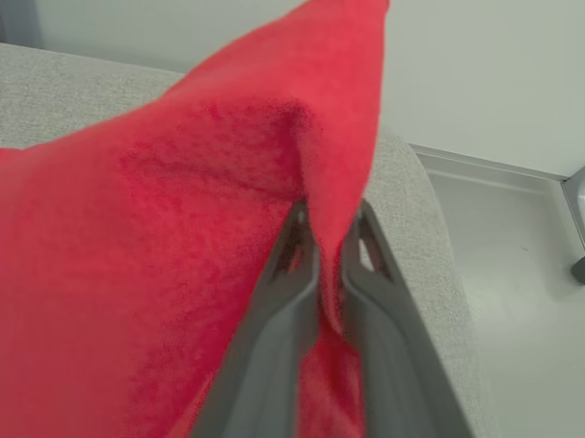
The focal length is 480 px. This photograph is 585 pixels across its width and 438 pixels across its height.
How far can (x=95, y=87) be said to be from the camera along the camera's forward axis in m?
0.324

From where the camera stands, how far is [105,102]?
1.041 feet

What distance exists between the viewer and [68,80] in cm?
31.9

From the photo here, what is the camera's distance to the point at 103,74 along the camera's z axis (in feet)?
1.091

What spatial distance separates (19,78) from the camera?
1.004 feet

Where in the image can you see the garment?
[80, 310]

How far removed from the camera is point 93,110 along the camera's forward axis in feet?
1.016
